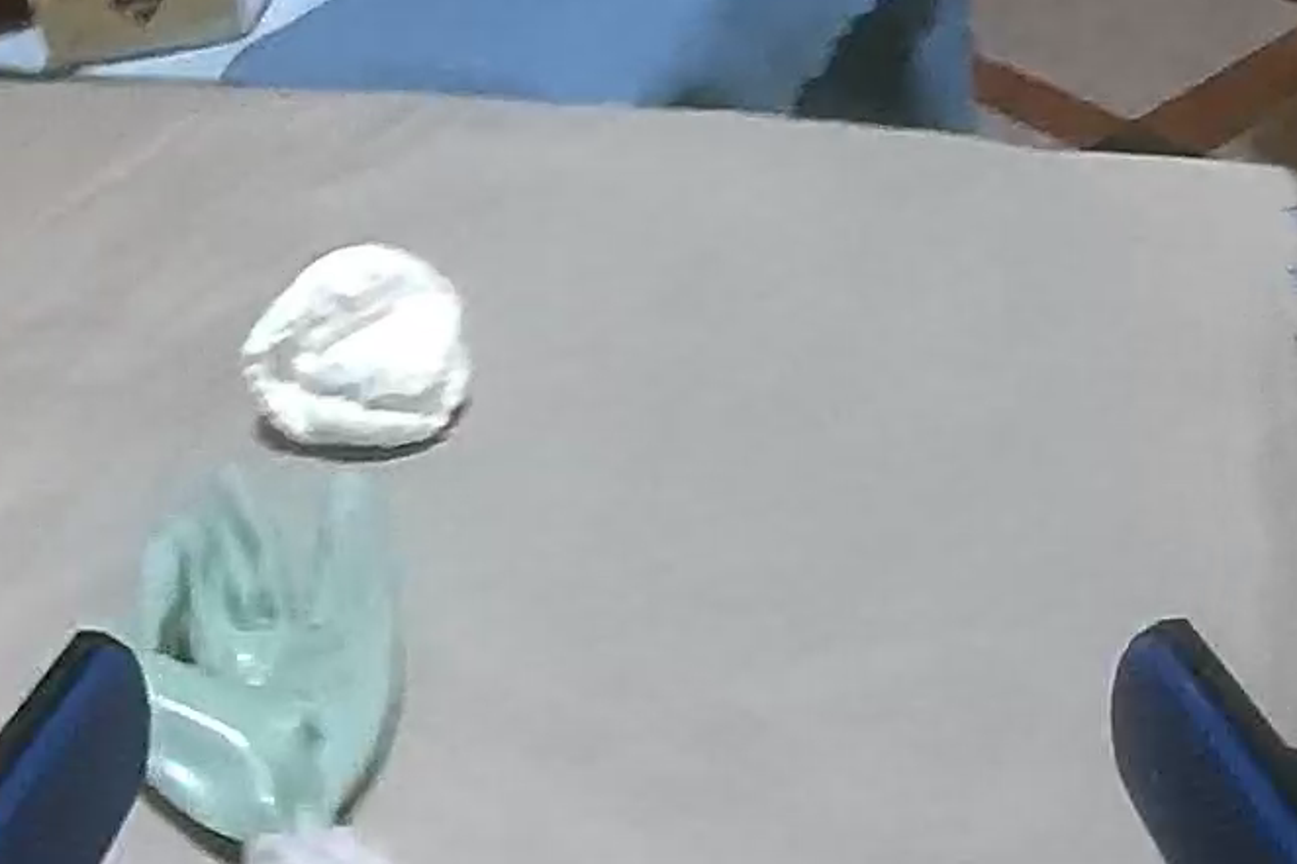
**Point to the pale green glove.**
[271, 647]

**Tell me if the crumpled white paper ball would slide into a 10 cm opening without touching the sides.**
yes

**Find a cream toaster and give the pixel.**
not found

